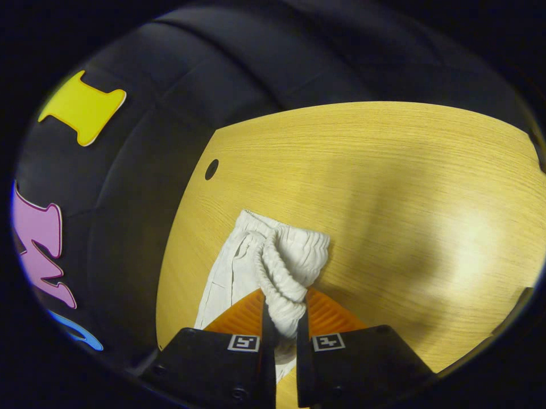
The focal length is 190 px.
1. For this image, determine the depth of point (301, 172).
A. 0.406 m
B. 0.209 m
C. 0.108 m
B
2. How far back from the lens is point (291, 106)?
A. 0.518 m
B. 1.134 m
A
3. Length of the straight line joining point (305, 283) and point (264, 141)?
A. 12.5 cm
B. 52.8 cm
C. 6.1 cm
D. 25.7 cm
D
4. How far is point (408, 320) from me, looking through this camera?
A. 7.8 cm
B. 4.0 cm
A
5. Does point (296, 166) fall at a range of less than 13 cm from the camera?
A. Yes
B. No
B
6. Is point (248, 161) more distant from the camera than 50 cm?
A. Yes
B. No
B
